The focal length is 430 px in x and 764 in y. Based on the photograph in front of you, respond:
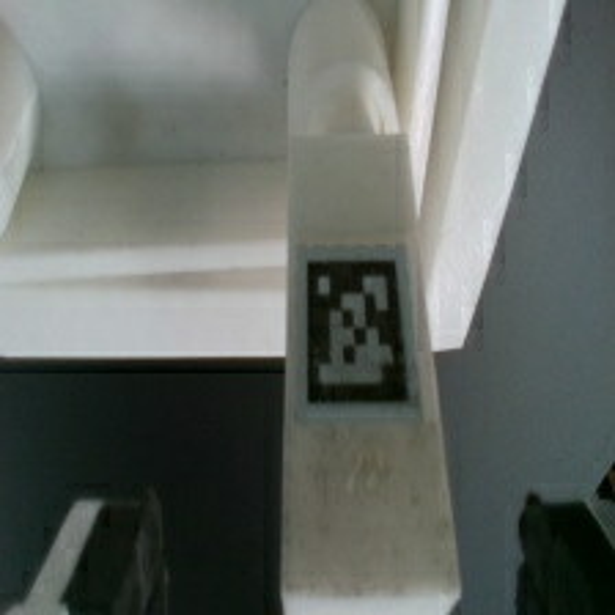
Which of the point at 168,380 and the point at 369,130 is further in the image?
the point at 168,380

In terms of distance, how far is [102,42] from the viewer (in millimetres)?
139

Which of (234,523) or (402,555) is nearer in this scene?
(402,555)

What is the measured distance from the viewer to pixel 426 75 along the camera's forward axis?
0.124 metres

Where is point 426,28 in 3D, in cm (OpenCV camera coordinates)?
(3.2, -4.3, 12.1)

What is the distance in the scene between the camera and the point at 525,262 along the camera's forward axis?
7.67 inches

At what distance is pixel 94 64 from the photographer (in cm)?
14.2

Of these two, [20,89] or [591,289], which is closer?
[20,89]

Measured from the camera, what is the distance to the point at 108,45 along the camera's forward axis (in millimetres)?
139

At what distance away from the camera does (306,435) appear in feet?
0.278

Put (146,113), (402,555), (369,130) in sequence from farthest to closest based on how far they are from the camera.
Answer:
(146,113), (369,130), (402,555)

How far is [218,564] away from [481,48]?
0.242 meters

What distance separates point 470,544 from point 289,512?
0.259 metres

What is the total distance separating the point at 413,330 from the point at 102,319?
11.2 centimetres

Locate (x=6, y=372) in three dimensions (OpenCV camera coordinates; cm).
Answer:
(-14.0, 1.8, 20.0)

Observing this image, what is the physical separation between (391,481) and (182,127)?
0.108 meters

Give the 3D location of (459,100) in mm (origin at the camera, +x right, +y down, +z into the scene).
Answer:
(42, -33, 124)

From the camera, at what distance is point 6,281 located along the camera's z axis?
0.474ft

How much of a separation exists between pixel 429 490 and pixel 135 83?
0.120m

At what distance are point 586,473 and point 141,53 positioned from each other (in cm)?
28.5

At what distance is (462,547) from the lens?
0.992 feet

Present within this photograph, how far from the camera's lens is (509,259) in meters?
0.194

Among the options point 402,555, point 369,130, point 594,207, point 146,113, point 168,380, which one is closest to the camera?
point 402,555
